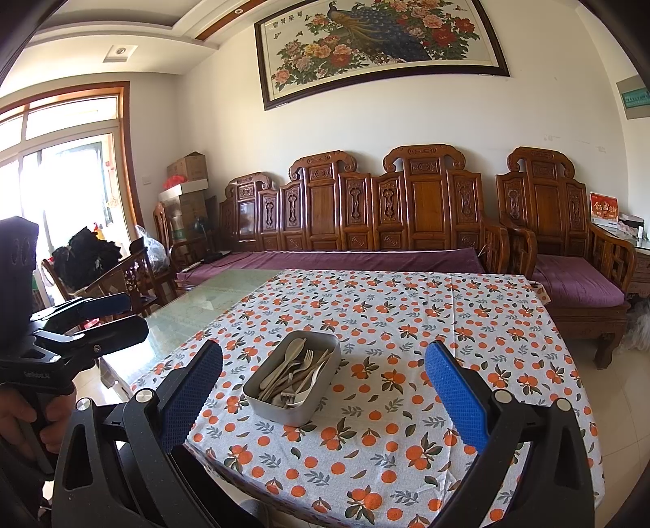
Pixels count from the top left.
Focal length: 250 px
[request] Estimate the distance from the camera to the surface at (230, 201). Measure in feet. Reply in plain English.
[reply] About 6.9 feet from the camera.
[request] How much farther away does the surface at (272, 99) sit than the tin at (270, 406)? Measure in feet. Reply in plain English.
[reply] About 4.1 feet.
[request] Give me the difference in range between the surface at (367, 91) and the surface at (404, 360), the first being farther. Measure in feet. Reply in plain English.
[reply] I'd say 2.8 feet.
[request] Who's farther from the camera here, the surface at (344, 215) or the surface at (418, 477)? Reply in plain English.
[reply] Farther: the surface at (344, 215)
